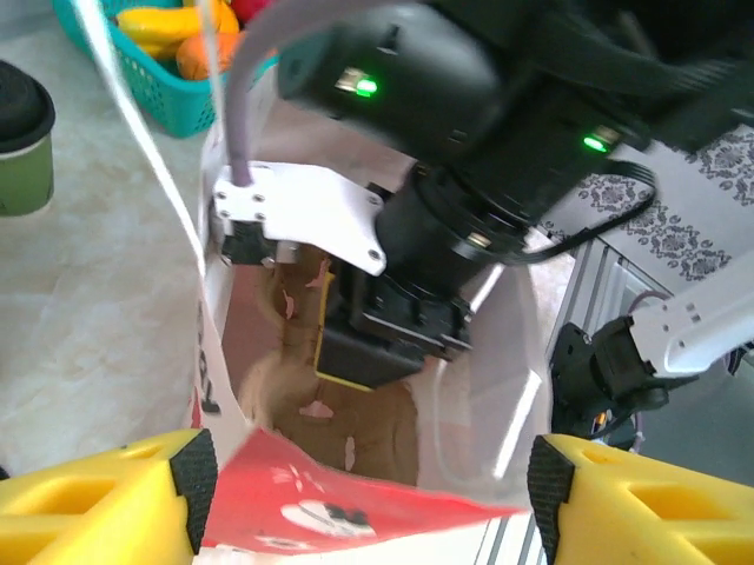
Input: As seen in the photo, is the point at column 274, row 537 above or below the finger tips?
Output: below
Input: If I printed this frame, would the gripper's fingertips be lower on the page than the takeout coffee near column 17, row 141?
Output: yes
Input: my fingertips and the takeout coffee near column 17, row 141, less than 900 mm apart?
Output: yes
